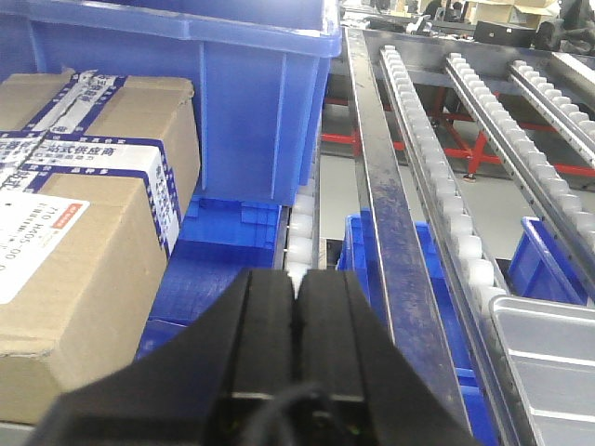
At what distance from the camera does the tray @ (548, 362) appear? I'd estimate 344 mm.
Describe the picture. A dark, blurred gripper points toward a rack with rows of white rollers, where a taped cardboard box sits at the left near a blue plastic bin.
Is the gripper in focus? No, it's blurry.
In this image, is the taped cardboard box @ (85, 232) over 410 mm away from the camera? no
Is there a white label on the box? Yes, there is a white label on it.
What depth does the camera see pixel (408, 150) at? The depth is 648 mm.
Tell me the distance between the camera and pixel (354, 349). About 84 mm.
